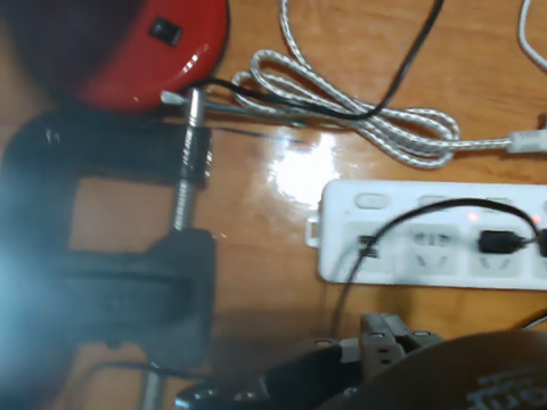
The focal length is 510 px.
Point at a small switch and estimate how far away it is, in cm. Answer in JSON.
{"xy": [369, 201], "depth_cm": 34.3}
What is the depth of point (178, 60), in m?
0.35
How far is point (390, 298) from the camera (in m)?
0.37
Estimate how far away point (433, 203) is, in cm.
34.3
